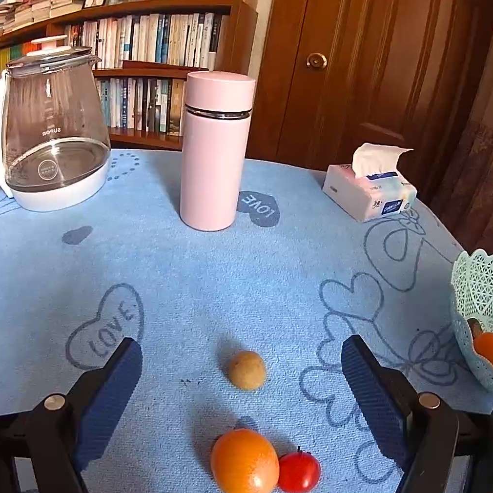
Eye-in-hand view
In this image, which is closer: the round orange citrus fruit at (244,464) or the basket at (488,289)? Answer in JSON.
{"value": "round orange citrus fruit"}
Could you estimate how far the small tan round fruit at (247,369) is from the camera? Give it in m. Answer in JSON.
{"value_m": 0.187}
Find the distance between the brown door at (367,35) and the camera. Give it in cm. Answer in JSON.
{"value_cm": 79.1}
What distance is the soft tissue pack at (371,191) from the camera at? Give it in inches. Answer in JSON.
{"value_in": 14.5}
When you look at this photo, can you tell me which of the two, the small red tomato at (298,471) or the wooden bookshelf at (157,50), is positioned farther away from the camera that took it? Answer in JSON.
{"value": "wooden bookshelf"}
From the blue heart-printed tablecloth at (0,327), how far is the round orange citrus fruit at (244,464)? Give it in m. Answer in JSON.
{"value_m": 0.212}
